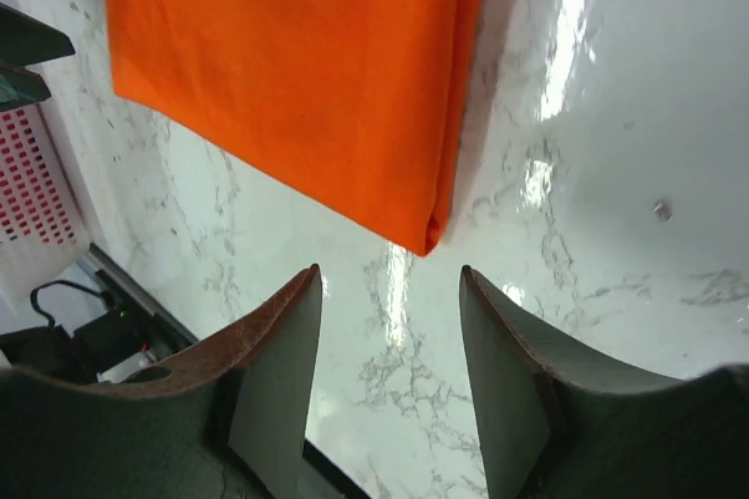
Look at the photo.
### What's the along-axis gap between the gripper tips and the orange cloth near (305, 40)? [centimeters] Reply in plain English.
8 cm ahead.

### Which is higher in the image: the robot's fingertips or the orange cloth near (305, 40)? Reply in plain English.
In the image, the orange cloth near (305, 40) appears higher than the robot's fingertips.

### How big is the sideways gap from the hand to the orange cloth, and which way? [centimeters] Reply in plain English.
It comes to 3 cm left.

